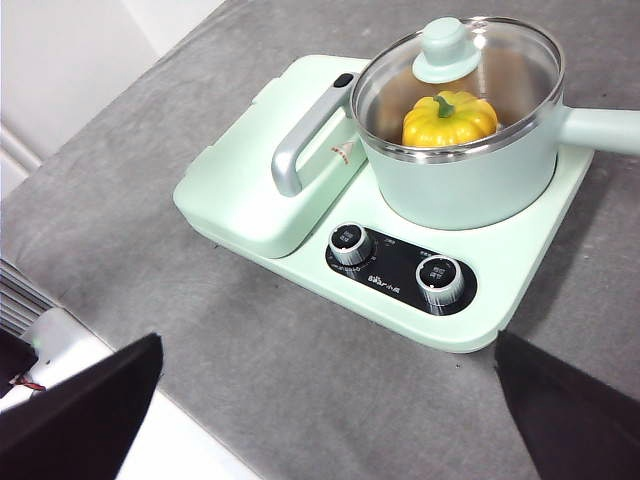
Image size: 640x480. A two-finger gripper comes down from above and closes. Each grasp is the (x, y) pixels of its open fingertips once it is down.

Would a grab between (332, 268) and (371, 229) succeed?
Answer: Yes

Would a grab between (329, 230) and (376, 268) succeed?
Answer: Yes

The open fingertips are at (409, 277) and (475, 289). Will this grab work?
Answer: Yes

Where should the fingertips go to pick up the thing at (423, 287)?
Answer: [[406, 291], [476, 275]]

